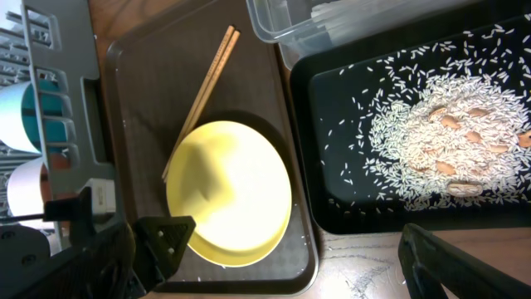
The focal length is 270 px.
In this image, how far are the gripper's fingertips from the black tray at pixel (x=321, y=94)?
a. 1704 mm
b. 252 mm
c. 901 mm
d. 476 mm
b

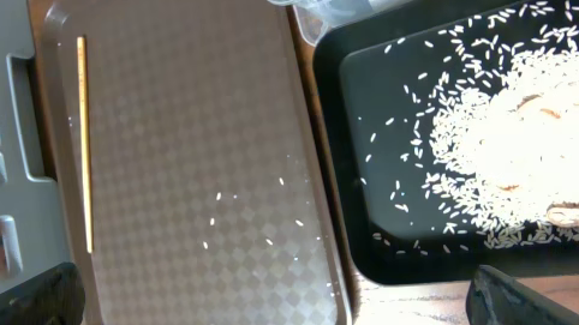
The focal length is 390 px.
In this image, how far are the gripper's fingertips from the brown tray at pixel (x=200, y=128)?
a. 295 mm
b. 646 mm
a

